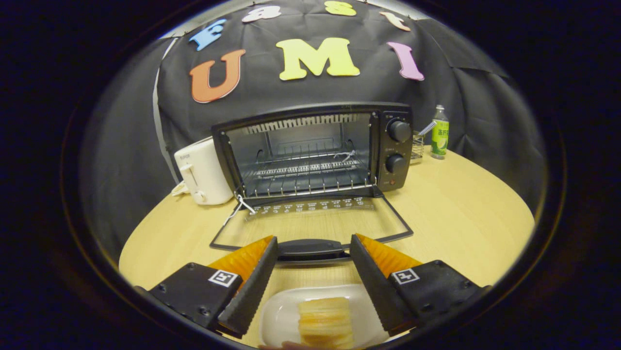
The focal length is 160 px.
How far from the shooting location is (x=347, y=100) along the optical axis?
562 millimetres

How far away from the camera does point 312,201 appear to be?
0.303 meters

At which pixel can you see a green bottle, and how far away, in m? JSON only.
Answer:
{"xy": [440, 132], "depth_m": 0.366}

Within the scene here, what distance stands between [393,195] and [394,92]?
23.25 inches

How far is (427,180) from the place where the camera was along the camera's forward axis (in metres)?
0.322

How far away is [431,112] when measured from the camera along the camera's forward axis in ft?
1.922

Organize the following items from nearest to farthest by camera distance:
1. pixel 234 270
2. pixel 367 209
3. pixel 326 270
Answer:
pixel 234 270
pixel 326 270
pixel 367 209

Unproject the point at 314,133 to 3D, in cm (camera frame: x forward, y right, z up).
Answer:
(42.1, 0.1, 15.0)

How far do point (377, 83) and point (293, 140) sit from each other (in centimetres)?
50.1

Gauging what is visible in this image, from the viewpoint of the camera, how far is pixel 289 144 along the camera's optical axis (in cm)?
41.8

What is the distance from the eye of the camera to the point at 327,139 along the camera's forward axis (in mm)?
432

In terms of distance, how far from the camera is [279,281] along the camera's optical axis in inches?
5.96

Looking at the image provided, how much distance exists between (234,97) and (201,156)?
0.459 meters

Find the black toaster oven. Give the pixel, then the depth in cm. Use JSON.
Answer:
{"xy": [315, 148], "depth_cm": 43.5}

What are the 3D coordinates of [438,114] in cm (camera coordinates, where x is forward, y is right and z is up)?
(34.7, 40.0, 24.4)

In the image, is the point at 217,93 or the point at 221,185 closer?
the point at 221,185

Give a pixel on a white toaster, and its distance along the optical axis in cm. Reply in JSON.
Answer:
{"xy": [204, 172], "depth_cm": 26.7}

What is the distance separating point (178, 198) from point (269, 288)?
0.436m

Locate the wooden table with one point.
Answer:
[461, 218]

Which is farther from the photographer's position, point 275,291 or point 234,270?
point 275,291

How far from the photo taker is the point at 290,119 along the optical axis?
0.213 metres

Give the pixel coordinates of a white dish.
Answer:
(285, 316)
